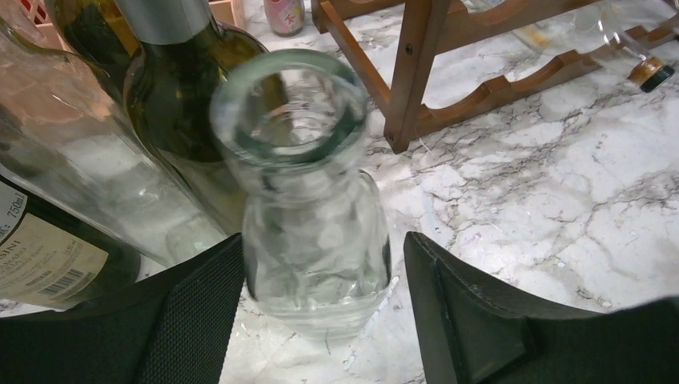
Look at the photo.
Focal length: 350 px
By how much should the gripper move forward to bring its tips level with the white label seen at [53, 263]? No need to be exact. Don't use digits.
Three centimetres
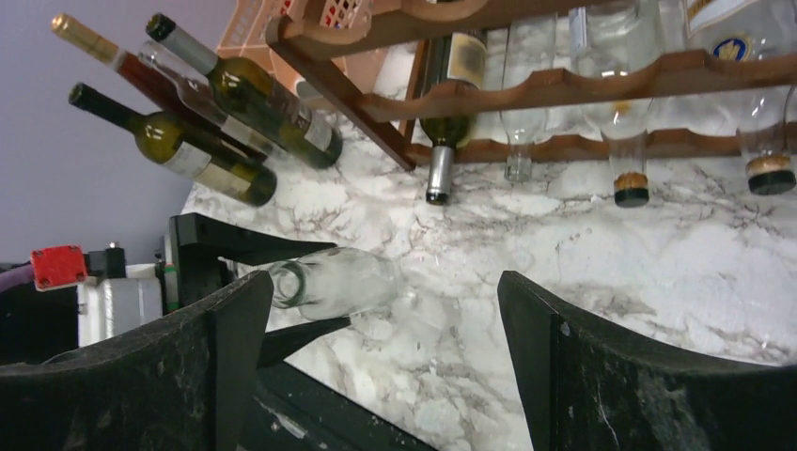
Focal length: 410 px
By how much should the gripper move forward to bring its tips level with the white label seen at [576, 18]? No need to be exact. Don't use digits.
Thirty-seven centimetres
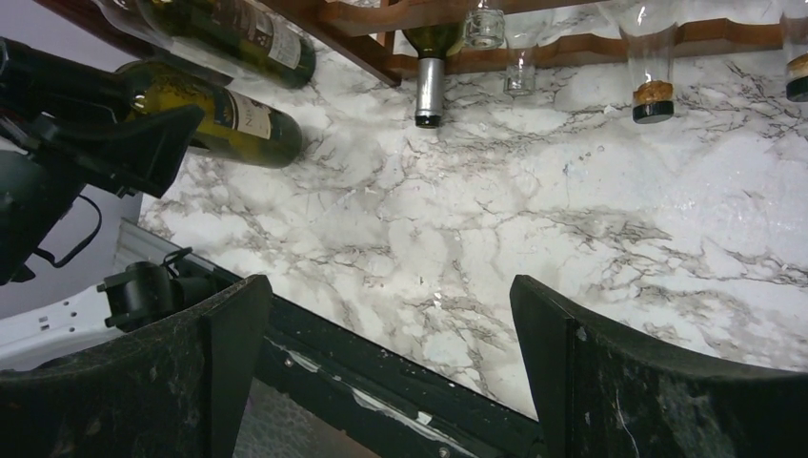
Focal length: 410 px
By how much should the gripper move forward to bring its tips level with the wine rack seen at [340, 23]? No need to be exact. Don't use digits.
Twenty-nine centimetres
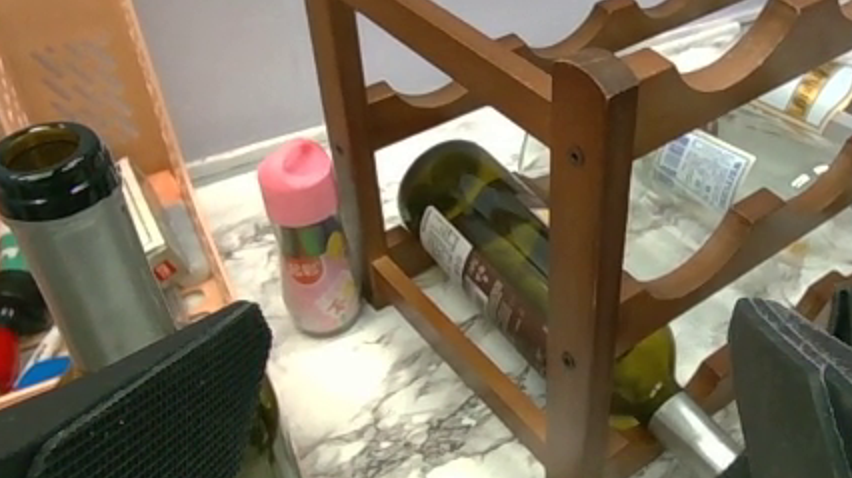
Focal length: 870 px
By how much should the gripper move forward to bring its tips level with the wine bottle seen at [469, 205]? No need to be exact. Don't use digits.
Twenty-seven centimetres
